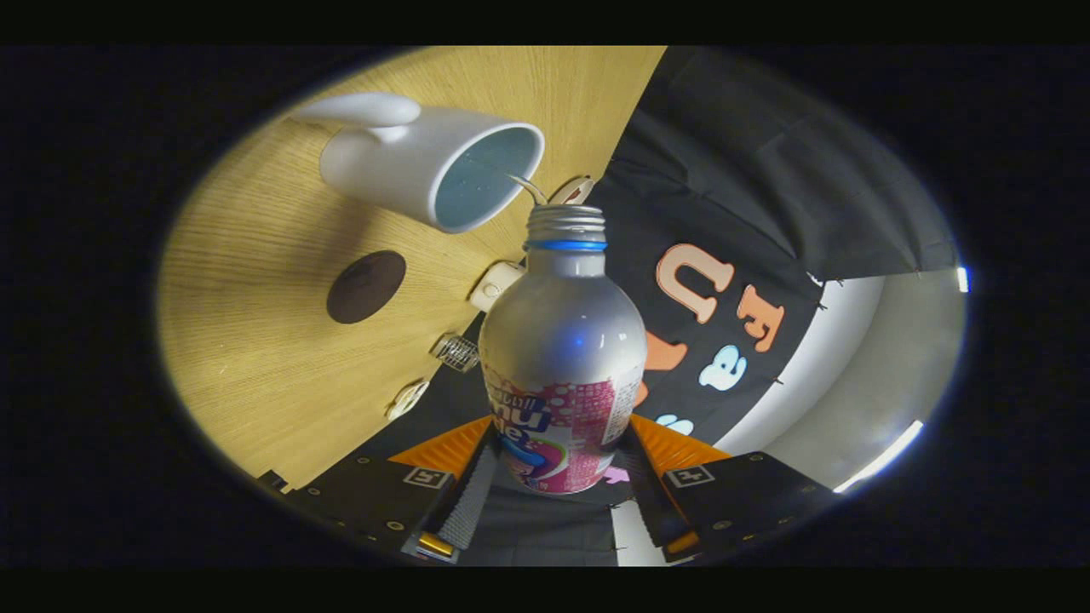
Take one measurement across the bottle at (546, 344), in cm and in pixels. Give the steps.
Real size ≈ 6.4 cm
Opposite edges: (482, 324), (642, 374)
Size in pixels = √((642 - 482)² + (374 - 324)²) = 168 px
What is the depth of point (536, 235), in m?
0.096
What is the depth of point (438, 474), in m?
0.071
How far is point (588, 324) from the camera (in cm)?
8.9
